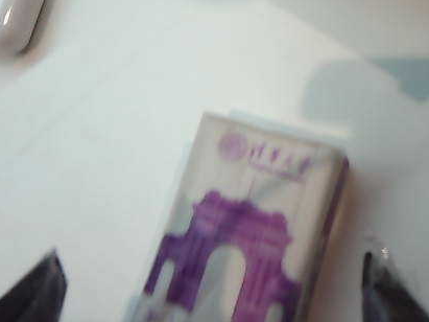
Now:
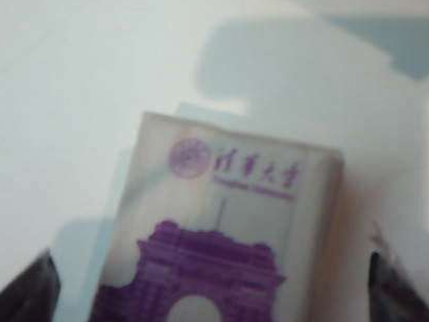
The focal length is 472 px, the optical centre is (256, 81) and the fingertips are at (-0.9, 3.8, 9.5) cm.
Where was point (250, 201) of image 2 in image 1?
[273, 181]
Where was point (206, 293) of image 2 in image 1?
[236, 244]
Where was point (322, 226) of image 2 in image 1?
[324, 204]
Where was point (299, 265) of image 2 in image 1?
[304, 231]
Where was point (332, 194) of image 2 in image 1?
[335, 182]
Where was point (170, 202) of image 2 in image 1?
[217, 177]
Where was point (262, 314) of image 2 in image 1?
[274, 263]
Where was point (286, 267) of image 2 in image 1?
[295, 231]
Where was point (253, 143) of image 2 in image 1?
[278, 140]
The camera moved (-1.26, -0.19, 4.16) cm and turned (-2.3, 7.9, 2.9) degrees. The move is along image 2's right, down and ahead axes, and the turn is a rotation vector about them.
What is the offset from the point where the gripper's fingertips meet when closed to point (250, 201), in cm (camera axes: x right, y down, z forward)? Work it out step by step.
Same point in image 1: (273, 181)
Lens distortion: small
Without the rotation = (273, 181) rotated by (2.3, -7.9, -2.9) degrees = (212, 162)
Shift in y = 162 - 201 = -39 px
Pixels from centre = 162 - 81 = 81 px
Depth = (focal length · move down - pixels from centre · move ahead) / shift = (472 · (-0.19) - 81 · 4.16) / (-39) = (-89.68 - 336.96) / (-39) = -426.64 / (-39) = 10.9 cm
Right of the camera = (x - centre x) · depth / focal length = (250 - 256) · 10.9 / 472 = -0.1 cm
Down from the camera = (y - centre y) · depth / focal length = (201 - 81) · 10.9 / 472 = 2.8 cm
Offset = (right, down, depth) - fingertips = (-0.1, 2.8, 10.9) - (-0.9, 3.8, 9.5) = (0.8, -1.0, 1.4) cm
Would the fingertips close on that exact spot? no
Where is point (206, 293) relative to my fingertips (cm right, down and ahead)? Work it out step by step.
Same point in image 1: (236, 244)
Lens distortion: small
Without the rotation = (236, 244) rotated by (2.3, -7.9, -2.9) degrees = (179, 228)
Shift in y = 228 - 293 = -65 px
Pixels from centre = 228 - 81 = 147 px
Depth = (focal length · move down - pixels from centre · move ahead) / shift = (472 · (-0.19) - 147 · 4.16) / (-65) = (-89.68 - 611.52) / (-65) = -701.2 / (-65) = 10.8 cm
Right of the camera = (x - centre x) · depth / focal length = (206 - 256) · 10.8 / 472 = -1.1 cm
Down from the camera = (y - centre y) · depth / focal length = (293 - 81) · 10.8 / 472 = 4.9 cm
Offset = (right, down, depth) - fingertips = (-1.1, 4.9, 10.8) - (-0.9, 3.8, 9.5) = (-0.2, 1.1, 1.3) cm
Would the fingertips close on that exact spot? maybe
